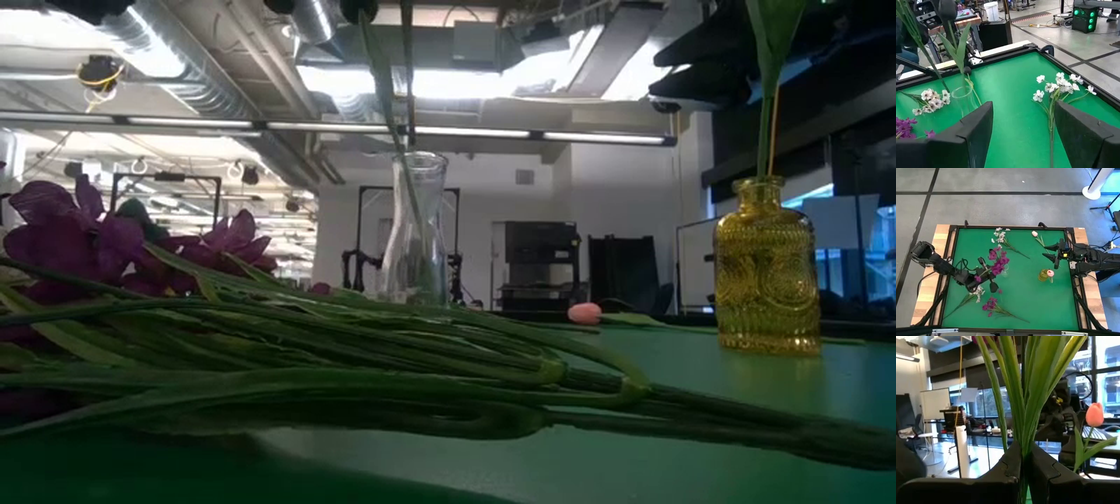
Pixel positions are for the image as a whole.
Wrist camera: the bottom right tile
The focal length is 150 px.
How far into the scene is the spot at column 922, row 365, counting from the camera? Measure in m. Just the number.
=> 4.53
From the camera's point of view, is the spot at column 1049, row 368 or the pink tulip at column 1094, row 413 farther away?
=> pink tulip at column 1094, row 413
checking depth order, the spot at column 1094, row 409 or the spot at column 977, row 407 nearer the camera?
=> spot at column 1094, row 409
Is the spot at column 960, row 370 more distant from the camera than 2.3 m?
=> Yes
Guess how far the spot at column 1097, row 409 is from the lens. Measure in m. Just the number.
=> 0.30
Work out how far the spot at column 1090, row 343 is from the camera's viewpoint. Measure in m. Just the number.
=> 2.97
